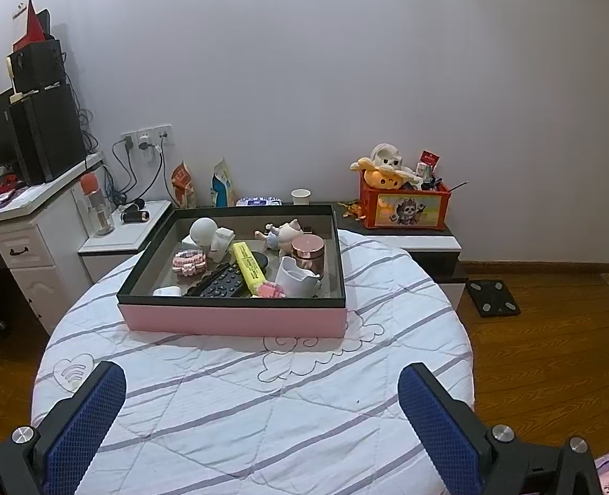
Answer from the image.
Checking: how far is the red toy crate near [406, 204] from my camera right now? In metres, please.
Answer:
Approx. 1.165 m.
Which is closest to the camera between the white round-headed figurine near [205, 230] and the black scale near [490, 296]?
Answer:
The white round-headed figurine.
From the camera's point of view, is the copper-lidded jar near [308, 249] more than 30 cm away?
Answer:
Yes.
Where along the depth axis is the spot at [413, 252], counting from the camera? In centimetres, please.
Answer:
Approx. 112.0 cm.
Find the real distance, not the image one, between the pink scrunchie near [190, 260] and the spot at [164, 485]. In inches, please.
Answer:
Approx. 12.5 in.
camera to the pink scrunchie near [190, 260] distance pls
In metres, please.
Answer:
Approx. 0.459 m.
